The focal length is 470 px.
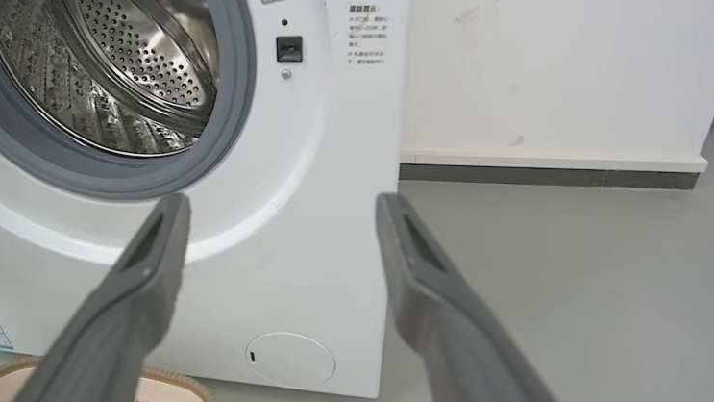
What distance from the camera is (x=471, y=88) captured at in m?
1.04

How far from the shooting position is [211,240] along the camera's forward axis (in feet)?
1.70

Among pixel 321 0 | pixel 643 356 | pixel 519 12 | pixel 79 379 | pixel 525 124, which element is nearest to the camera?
pixel 79 379

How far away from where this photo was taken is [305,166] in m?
0.45

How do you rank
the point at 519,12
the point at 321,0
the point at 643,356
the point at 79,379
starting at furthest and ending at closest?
the point at 519,12, the point at 643,356, the point at 321,0, the point at 79,379

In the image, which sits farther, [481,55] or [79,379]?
[481,55]

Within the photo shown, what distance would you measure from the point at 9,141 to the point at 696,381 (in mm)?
949

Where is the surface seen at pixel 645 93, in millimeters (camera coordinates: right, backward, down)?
(565, -1039, -215)

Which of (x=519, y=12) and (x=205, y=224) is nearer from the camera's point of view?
(x=205, y=224)

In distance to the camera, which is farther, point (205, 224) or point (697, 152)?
point (697, 152)

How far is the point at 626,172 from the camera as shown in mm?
1133

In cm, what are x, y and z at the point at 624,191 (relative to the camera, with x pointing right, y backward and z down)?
(57.2, -114.4, -2.2)

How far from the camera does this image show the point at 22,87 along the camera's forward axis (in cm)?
51.4

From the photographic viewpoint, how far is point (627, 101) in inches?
41.27

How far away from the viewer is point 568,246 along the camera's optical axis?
3.227 ft

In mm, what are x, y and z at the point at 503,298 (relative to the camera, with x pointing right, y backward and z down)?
(238, -861, 163)

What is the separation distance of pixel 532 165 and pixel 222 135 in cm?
83.7

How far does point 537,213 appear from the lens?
1073 millimetres

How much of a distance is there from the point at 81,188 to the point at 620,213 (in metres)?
1.03

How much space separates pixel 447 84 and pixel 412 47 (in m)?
0.11

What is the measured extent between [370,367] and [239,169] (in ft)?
1.01

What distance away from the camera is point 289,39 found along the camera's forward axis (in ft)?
1.31

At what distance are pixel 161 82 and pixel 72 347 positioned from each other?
0.85 meters
